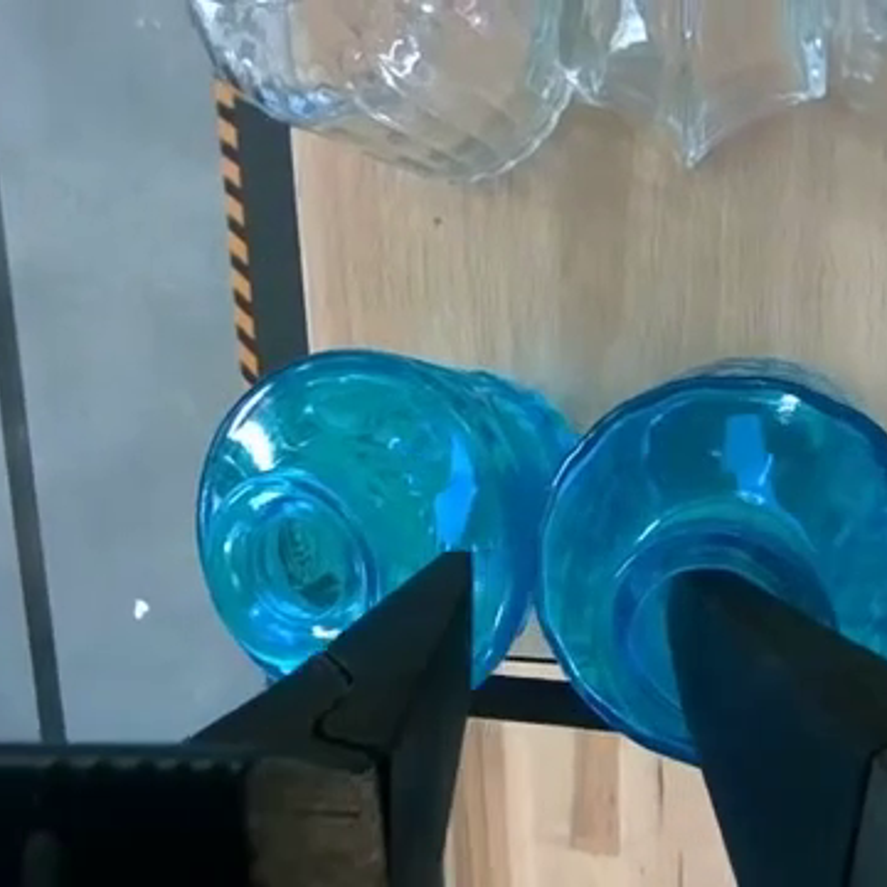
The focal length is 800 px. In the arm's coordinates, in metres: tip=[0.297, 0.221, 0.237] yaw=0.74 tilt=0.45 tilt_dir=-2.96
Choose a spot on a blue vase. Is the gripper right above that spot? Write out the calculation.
Blue vase: pixel (634, 530)
Where the gripper would land: (584, 589)
Gap right in the picture ≈ 0.006 m
Gap up in the picture ≈ 0.008 m
Picture right, in the arm's axes = (cos(yaw), sin(yaw)) = (cos(0.74), sin(0.74)) = (0.738, 0.674)
Picture up, in the arm's axes = (-sin(yaw), cos(yaw)) = (-0.674, 0.738)
Move = gap right * picture right + gap up * picture up = 0.006 * (0.738, 0.674) + 0.008 * (-0.674, 0.738) = (-0.001, 0.010) m
Goal = tip + move = (0.297, 0.221) + (-0.001, 0.010) = (0.296, 0.231) m
Distance to move = sqrt((-0.001)^2 + 0.010^2) = 0.010 m
Lined up (within 0.02 m)? 0.010 < 0.02, so yes
